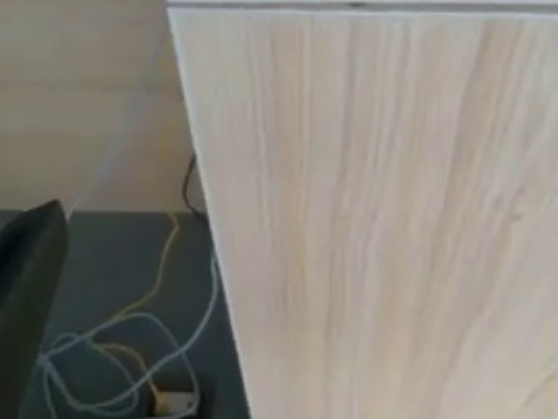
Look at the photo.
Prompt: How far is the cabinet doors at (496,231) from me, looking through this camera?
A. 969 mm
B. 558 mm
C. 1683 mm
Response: B.

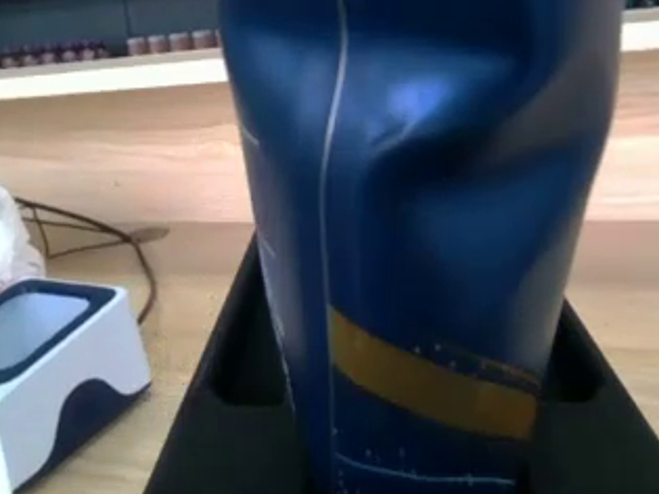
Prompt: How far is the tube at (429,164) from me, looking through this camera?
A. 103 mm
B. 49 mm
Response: B.

